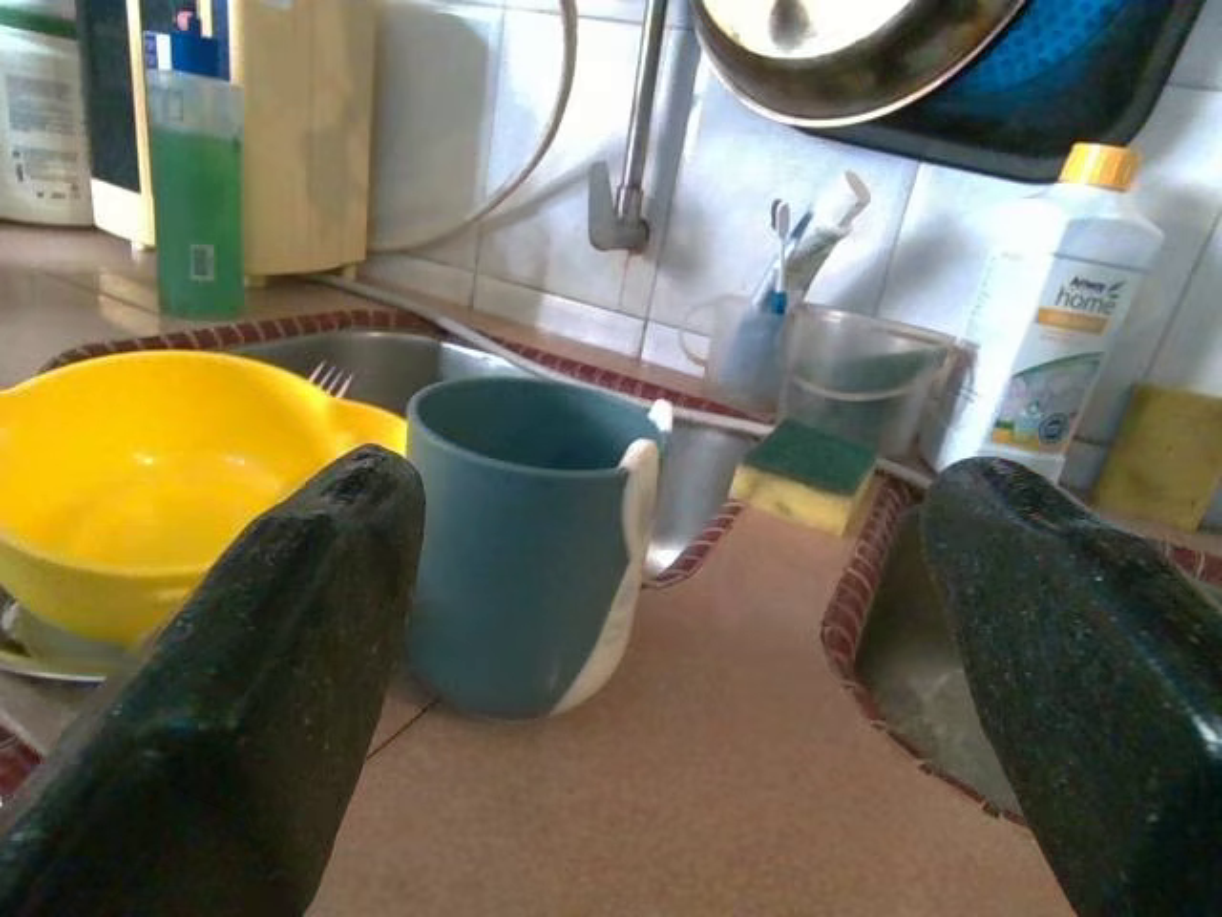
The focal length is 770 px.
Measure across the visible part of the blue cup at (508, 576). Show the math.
Actual size ~ 11.4 cm
Edges: (483, 712), (547, 378)
Apparent size = sqrt((547 - 483)**2 + (712 - 378)**2) = 340 px
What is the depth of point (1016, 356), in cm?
49.0
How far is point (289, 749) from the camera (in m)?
0.061
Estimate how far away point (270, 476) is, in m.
0.289
